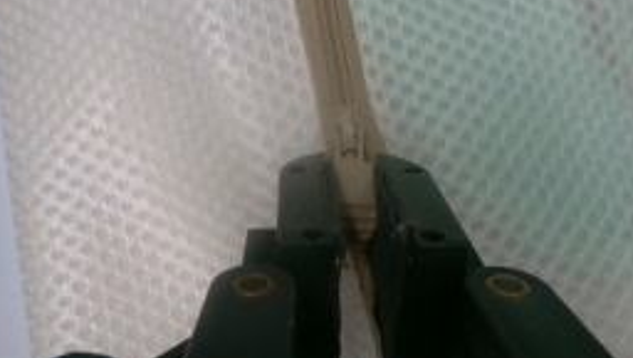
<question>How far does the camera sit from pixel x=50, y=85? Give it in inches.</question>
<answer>Around 5.2 inches</answer>
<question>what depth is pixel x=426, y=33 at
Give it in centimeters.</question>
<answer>Around 13.6 centimeters</answer>
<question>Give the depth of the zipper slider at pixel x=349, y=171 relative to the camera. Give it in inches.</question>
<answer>Around 3.9 inches</answer>
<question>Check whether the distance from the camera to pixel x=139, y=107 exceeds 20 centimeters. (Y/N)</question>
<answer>N</answer>
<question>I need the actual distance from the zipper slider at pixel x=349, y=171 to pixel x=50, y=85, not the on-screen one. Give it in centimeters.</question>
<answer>Around 8.3 centimeters</answer>
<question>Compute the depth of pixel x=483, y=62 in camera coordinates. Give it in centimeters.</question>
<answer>Around 13.6 centimeters</answer>
